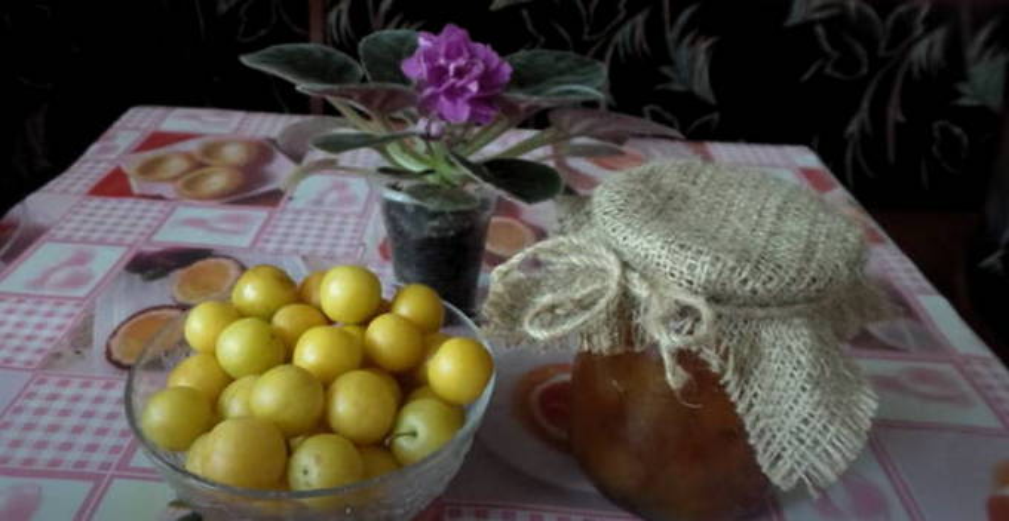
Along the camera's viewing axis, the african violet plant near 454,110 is 25.7 in out.
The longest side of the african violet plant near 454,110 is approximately 9.5 in.
